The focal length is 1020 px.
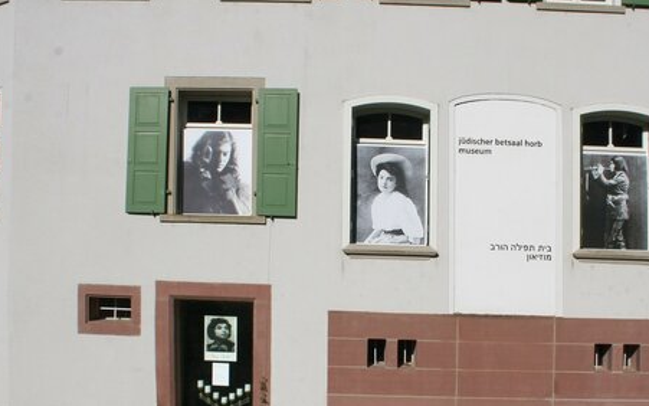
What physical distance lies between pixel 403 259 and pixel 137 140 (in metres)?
3.56

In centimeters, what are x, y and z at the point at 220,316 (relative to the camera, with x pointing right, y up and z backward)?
(-129, -141, -1266)

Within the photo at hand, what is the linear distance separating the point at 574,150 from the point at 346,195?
9.30 ft

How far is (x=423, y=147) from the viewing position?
12.6 m

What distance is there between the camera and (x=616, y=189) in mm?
12719

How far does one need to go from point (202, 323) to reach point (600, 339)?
4848 millimetres

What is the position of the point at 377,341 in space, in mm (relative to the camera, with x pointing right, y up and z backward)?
(642, -1679, -12371)

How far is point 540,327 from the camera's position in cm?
1232

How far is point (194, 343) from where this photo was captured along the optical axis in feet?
41.6

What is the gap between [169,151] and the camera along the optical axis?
12.4 metres

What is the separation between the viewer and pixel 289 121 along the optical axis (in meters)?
12.3

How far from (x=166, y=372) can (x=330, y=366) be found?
199cm

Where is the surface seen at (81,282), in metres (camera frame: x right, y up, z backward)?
(-3.00, -0.98, -12.46)

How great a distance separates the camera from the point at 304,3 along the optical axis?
40.9ft

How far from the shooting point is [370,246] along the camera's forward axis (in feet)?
40.4

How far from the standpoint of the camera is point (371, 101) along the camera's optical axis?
12393 mm

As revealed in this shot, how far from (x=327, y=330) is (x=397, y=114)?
281 cm

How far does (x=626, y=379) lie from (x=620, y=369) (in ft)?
0.44
